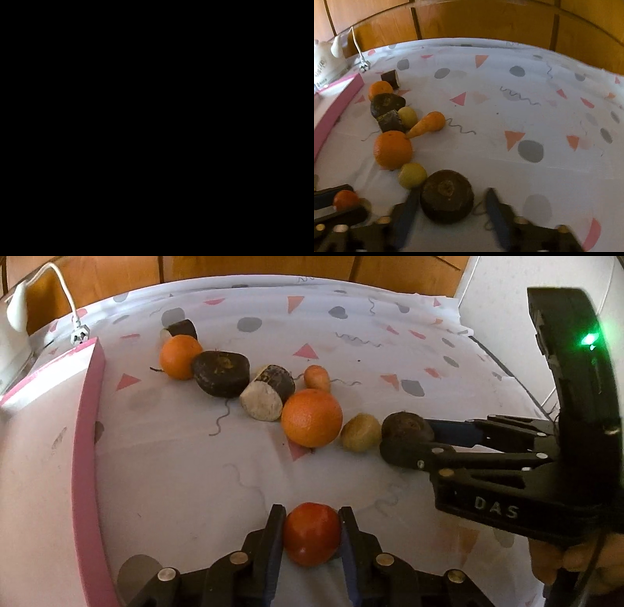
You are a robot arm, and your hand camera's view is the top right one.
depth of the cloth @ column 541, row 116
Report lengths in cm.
19.1 centimetres
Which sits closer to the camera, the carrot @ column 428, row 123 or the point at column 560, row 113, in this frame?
the carrot @ column 428, row 123
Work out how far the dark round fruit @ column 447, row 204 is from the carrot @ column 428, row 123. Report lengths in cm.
8.6 centimetres
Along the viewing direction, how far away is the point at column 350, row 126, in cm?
17.9 centimetres
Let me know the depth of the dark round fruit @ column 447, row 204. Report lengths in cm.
9.5 centimetres
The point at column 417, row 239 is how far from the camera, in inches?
3.5 inches
